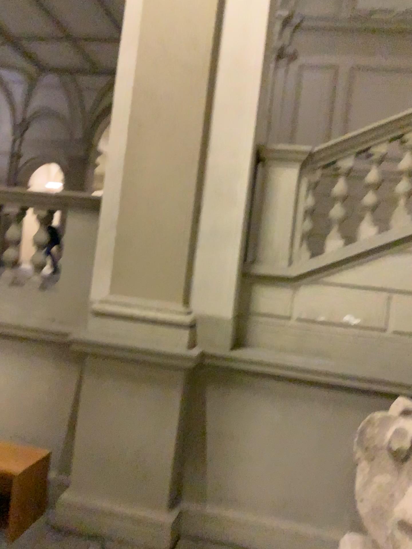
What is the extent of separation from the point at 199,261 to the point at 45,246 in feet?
4.27

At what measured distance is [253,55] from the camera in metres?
3.24

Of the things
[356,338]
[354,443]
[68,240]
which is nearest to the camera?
[354,443]

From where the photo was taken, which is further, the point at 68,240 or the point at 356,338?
the point at 68,240

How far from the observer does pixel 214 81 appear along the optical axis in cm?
325

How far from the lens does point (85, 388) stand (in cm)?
310

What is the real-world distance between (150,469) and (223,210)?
1.82 m

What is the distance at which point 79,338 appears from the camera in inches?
123

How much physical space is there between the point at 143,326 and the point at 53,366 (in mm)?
878

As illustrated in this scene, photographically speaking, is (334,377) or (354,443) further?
(334,377)

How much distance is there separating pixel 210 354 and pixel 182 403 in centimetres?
42

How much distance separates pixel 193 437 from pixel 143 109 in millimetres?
2356

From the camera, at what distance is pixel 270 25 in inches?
126

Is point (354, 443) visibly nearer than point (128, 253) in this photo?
Yes

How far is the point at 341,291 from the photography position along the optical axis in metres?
3.40

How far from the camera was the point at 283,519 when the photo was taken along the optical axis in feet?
10.1

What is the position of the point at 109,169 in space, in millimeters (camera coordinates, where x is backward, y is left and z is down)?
(-3387, 709, -734)

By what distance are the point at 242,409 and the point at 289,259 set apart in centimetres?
115

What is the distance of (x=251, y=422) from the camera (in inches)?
125

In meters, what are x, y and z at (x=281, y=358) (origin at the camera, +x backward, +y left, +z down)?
(-3.22, -0.53, 0.63)

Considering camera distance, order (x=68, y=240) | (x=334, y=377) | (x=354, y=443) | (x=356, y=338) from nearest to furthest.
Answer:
(x=354, y=443) → (x=334, y=377) → (x=356, y=338) → (x=68, y=240)

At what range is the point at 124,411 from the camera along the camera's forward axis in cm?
308

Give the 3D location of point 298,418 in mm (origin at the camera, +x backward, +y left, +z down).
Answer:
(-3113, -633, 1019)
